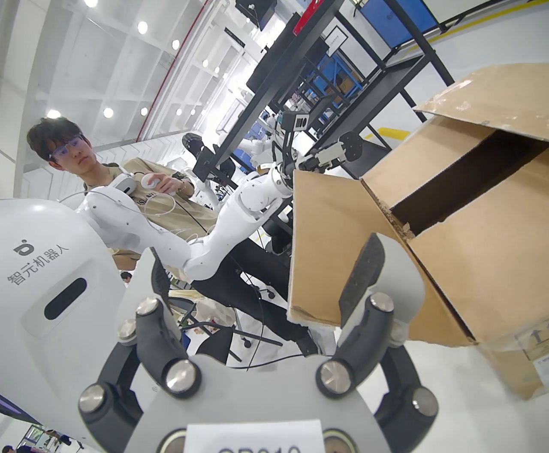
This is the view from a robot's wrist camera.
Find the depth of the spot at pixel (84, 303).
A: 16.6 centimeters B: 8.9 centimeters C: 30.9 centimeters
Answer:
C
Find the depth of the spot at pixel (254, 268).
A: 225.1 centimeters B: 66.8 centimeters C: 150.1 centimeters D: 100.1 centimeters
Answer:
D
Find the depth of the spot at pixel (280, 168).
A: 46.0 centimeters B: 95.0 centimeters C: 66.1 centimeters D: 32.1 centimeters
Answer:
A
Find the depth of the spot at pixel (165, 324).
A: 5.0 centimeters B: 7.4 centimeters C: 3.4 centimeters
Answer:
B
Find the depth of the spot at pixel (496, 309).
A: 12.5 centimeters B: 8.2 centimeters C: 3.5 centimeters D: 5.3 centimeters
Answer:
A
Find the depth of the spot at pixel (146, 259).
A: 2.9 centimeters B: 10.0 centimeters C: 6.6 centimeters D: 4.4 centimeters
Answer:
B
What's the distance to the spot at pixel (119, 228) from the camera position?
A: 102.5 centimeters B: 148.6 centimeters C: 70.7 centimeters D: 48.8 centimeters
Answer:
D
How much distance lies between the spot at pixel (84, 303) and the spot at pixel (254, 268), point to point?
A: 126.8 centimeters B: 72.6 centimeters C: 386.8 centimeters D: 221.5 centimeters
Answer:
B
